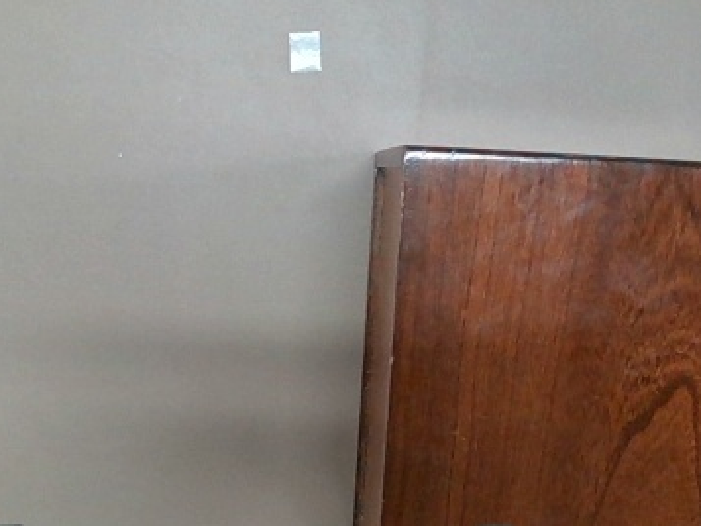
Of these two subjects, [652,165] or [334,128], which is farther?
[334,128]

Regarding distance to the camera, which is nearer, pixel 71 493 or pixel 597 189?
pixel 597 189

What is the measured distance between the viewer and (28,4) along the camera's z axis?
0.571 metres

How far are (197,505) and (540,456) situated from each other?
1.066ft

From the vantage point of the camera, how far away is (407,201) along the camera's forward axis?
398 millimetres

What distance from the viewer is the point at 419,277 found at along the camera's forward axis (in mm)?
403

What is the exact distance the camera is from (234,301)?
1.996 ft

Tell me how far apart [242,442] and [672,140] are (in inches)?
16.55

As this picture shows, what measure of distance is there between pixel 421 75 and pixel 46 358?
1.236 ft

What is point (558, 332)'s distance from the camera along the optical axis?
1.348 feet

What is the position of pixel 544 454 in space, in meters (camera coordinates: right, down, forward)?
(0.104, 0.103, 0.418)

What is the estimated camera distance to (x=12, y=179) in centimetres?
58.6

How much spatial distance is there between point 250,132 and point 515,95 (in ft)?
0.686

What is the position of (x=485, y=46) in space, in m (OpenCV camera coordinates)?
(0.104, -0.168, 0.598)

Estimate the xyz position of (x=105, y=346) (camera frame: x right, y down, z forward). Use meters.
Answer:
(-0.200, 0.068, 0.606)

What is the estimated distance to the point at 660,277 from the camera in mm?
411

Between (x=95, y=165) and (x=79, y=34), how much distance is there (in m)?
0.102

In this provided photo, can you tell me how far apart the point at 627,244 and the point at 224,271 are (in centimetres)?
31.5

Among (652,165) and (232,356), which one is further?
(232,356)

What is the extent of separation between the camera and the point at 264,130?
1.949 feet

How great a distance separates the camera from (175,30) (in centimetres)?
58.1
